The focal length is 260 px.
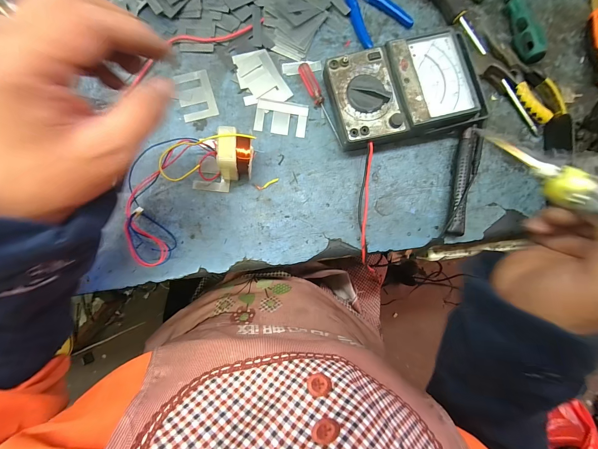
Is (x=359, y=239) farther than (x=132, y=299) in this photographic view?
No

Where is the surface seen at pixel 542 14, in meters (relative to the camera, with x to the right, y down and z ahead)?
(0.368, -0.317, 0.399)

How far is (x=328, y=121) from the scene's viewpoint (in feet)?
1.15

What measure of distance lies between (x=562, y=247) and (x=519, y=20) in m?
0.35

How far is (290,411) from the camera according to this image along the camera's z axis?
0.17 meters

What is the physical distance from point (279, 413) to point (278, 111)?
0.32 m

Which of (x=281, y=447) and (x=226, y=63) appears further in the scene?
(x=226, y=63)

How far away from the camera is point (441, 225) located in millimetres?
342

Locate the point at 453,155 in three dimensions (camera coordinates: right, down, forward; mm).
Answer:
(207, -93, 355)

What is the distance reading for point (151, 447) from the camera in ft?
0.51

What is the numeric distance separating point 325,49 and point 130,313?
116.6 cm

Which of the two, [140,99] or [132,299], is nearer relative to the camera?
[140,99]

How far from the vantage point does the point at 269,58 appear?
347mm

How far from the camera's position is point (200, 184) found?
329 mm

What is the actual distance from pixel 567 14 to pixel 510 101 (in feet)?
0.61

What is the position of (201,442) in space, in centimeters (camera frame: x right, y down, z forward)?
(-5.8, 13.1, 15.9)

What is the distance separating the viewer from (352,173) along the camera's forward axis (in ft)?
1.13

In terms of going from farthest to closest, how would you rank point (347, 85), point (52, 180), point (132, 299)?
point (132, 299) → point (347, 85) → point (52, 180)

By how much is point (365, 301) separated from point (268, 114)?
17.39 inches

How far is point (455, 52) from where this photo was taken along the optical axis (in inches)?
12.91

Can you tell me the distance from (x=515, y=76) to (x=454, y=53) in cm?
10.7

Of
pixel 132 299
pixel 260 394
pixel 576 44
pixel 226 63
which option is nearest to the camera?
pixel 260 394

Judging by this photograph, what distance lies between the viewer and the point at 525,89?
1.181 feet
